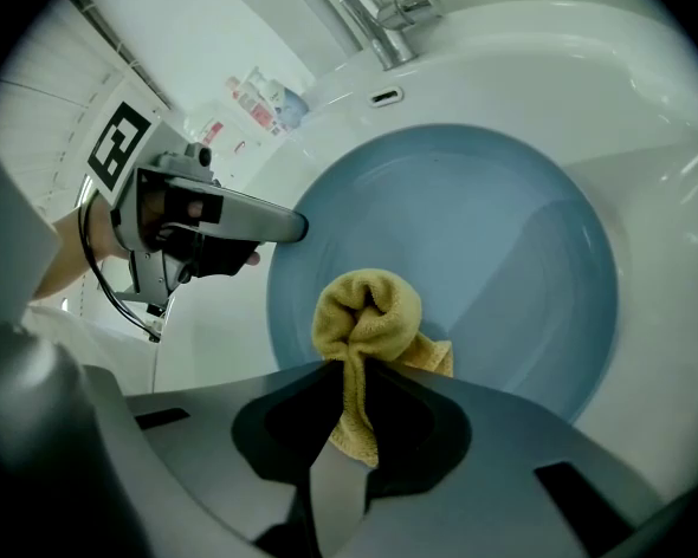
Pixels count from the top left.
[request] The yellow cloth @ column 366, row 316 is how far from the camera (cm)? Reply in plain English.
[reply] It's 10.3cm away.
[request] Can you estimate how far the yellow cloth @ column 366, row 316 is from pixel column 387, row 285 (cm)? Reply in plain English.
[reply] Best guess: 2.2cm.
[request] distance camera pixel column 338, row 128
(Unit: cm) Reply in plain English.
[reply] Depth: 24.4cm.
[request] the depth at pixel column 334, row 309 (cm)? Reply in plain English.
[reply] I'd estimate 10.7cm.
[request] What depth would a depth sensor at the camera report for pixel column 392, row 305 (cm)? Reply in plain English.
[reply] Maybe 9.9cm.
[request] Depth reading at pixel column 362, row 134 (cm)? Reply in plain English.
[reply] Roughly 22.4cm.
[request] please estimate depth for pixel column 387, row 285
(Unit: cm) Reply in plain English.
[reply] Roughly 10.1cm.
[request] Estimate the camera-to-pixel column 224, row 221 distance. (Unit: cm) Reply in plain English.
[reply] Somewhere near 10.1cm.
